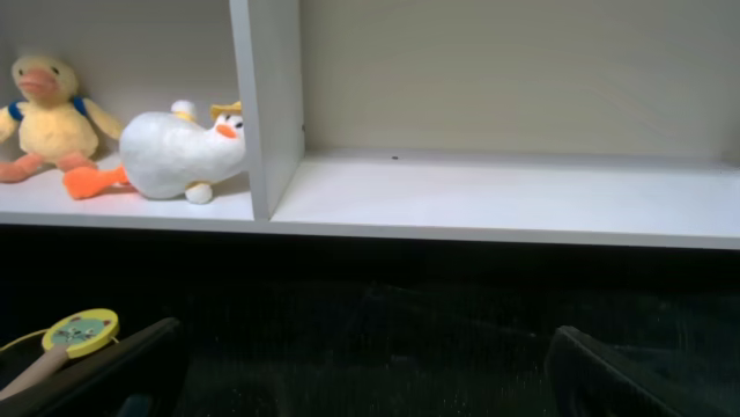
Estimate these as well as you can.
- To centre the yellow duck in a zoomed-in view, which direction should the image itself be dragged, right or left?
- Right
- If this photo were printed mirror-reversed across a two-page spread, which page would the yellow duck be on, right or left?
- Right
- Say the rattle is blown rightward. Does it drift toward the edge or the middle of the image?
- The middle
- If the gripper visits the rattle and then comes home, is the outward part of the trip rightward as seen from the wrist camera?
- No
